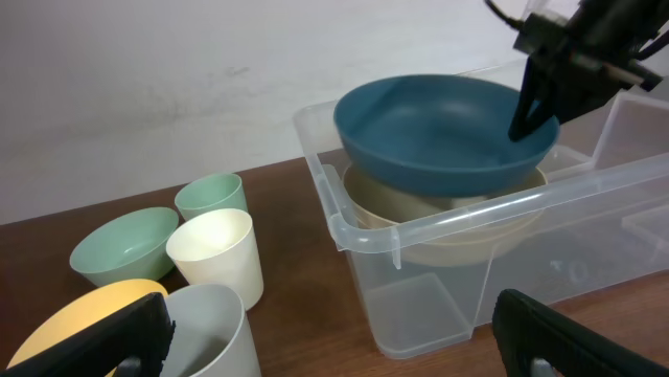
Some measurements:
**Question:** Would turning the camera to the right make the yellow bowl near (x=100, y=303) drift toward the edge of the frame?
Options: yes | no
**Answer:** yes

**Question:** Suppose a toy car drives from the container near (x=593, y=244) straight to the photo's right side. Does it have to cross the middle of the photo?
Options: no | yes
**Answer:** no

